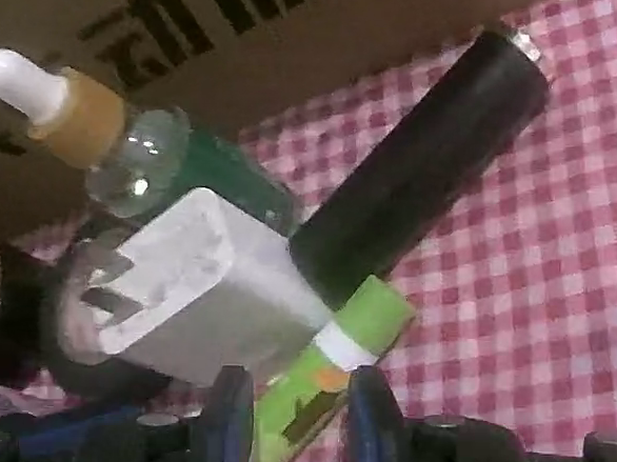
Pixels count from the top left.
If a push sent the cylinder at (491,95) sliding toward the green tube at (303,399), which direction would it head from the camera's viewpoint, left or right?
Left.
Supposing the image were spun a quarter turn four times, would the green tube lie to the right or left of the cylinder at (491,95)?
Left.
